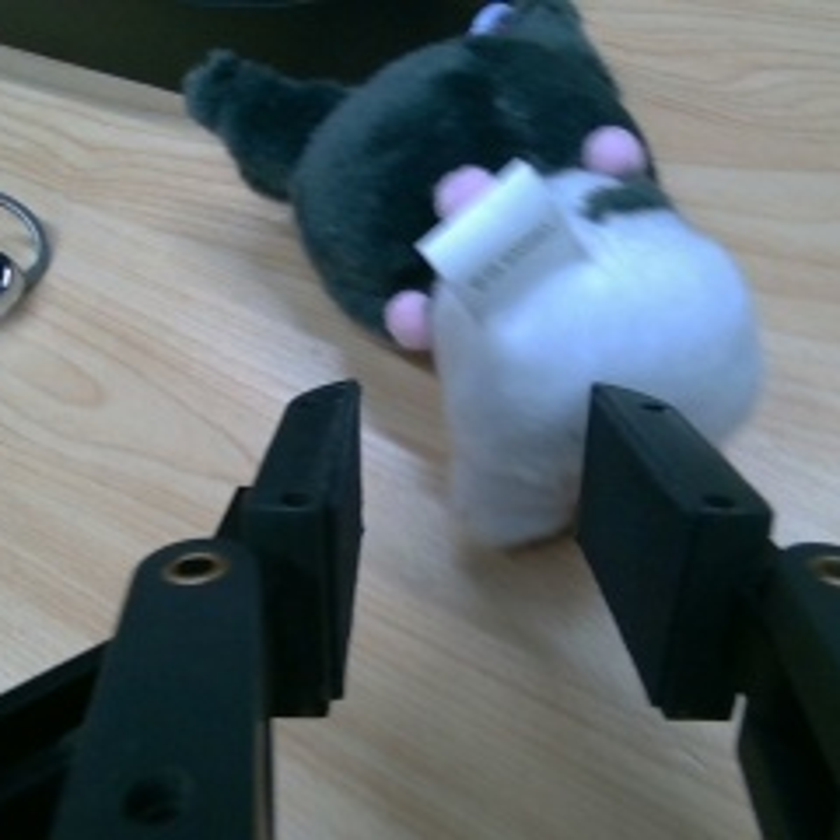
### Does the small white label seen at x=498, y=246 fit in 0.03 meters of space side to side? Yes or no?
Yes.

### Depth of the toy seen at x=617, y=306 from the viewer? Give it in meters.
0.106

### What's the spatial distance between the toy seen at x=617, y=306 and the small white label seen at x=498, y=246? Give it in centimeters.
1.9

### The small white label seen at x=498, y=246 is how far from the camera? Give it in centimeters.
10.2

